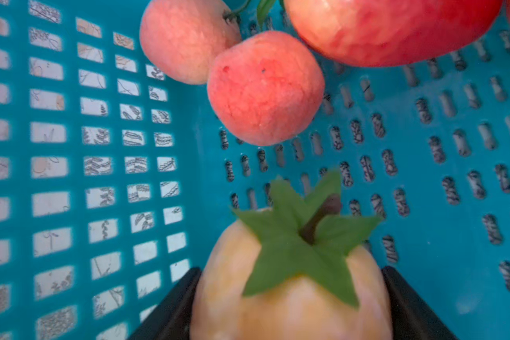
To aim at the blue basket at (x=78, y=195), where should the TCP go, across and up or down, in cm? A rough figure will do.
Left by 7 cm; up by 3 cm
